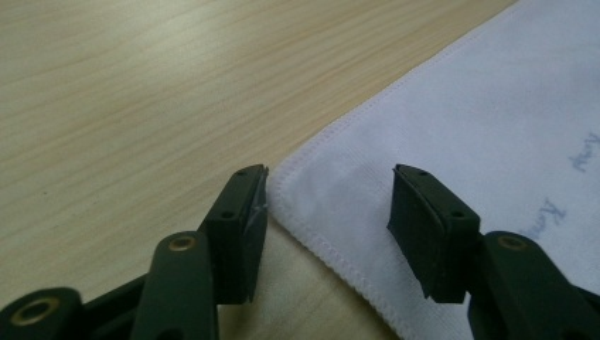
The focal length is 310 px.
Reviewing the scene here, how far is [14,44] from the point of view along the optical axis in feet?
0.464

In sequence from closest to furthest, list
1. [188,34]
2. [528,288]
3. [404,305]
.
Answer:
[528,288], [404,305], [188,34]

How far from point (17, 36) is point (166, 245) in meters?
0.152

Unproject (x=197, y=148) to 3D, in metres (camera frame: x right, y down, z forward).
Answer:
(-0.043, -0.009, 0.128)

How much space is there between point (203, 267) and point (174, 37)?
0.136 metres

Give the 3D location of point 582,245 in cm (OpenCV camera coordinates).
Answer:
(10.8, 2.9, 11.7)

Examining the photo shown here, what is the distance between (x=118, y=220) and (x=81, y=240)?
0.50 inches

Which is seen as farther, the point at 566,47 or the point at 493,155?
the point at 566,47

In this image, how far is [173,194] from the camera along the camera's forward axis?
11.8 cm

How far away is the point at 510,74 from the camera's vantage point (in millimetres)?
175

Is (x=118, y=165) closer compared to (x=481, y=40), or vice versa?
(x=118, y=165)

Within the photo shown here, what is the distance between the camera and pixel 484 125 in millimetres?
152

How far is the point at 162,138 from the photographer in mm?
128

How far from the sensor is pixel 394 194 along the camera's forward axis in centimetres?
9.6

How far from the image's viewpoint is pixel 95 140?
0.407ft

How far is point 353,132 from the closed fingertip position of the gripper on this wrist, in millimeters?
29

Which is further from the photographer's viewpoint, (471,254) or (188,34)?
(188,34)

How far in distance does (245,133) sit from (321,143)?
3.6cm

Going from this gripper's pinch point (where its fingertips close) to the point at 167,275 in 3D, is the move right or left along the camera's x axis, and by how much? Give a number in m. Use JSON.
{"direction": "left", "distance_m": 0.035}

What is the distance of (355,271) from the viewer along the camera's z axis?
0.093 m

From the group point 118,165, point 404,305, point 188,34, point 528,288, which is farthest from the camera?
point 188,34

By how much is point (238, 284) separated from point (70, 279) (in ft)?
0.222

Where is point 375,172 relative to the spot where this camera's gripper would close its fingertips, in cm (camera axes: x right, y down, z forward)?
(1.9, -0.7, 0.3)

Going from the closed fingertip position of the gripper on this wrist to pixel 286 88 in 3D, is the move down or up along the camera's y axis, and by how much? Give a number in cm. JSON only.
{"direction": "up", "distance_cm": 4.7}

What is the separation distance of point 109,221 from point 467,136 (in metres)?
0.156

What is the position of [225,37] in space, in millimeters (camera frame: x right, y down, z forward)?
(-39, -69, 160)

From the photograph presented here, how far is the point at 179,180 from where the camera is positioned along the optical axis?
0.121 metres
